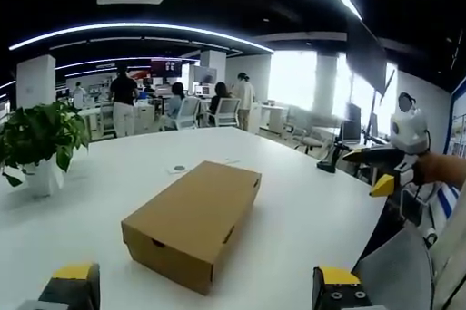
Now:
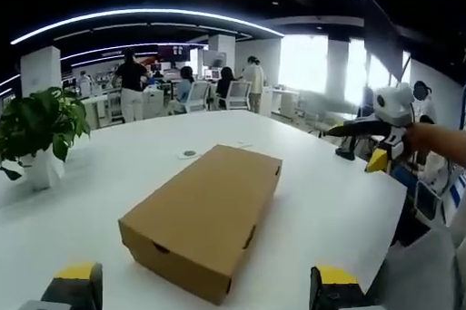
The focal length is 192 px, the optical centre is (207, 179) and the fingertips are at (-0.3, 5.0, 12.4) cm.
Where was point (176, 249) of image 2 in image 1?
[170, 243]
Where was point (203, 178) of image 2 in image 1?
[191, 189]
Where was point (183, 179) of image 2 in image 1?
[174, 190]
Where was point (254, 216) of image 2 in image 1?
[235, 219]
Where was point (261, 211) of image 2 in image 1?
[240, 216]
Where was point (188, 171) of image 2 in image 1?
[178, 184]
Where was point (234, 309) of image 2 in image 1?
[220, 299]
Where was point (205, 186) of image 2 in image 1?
[193, 196]
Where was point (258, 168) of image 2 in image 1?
[239, 181]
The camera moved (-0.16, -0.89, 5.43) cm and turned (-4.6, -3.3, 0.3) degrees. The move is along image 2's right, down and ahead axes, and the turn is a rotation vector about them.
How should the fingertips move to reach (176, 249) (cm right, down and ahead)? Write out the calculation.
Match in image 1: (170, 243)
Lens distortion: small
Corrected for the turn = (170, 243) rotated by (4.6, 3.3, -0.3) degrees = (182, 226)
Disparity in y = 226 - 249 = -23 px
Pixels from centre = 226 - 179 = 47 px
Depth = (focal length * move down - pixels from centre * move ahead) / disparity = (192 * (-0.89) - 47 * 5.43) / (-23) = (-170.88 - 255.21) / (-23) = -426.09 / (-23) = 18.5 cm
Right of the camera: about -3.1 cm
Down from the camera: about 7.2 cm
Offset = (right, down, depth) - fingertips = (-3.1, 7.2, 18.5) - (-0.3, 5.0, 12.4) = (-2.8, 2.2, 6.1) cm
Between the fingers? no
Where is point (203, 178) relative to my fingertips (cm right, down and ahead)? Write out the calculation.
Match in image 1: (191, 189)
Lens distortion: small
Corrected for the turn = (191, 189) rotated by (4.6, 3.3, -0.3) degrees = (202, 174)
Disparity in y = 174 - 178 = -4 px, too small to triangulate
Depth by eye: about 31.5 cm
Right of the camera = (x - centre x) * depth / focal length = (203 - 207) * 31.5 / 192 = -0.7 cm
Down from the camera = (y - centre y) * depth / focal length = (178 - 179) * 31.5 / 192 = -0.2 cm
Offset = (right, down, depth) - fingertips = (-0.7, -0.2, 31.5) - (-0.3, 5.0, 12.4) = (-0.4, -5.2, 19.1) cm
Between the fingers? no
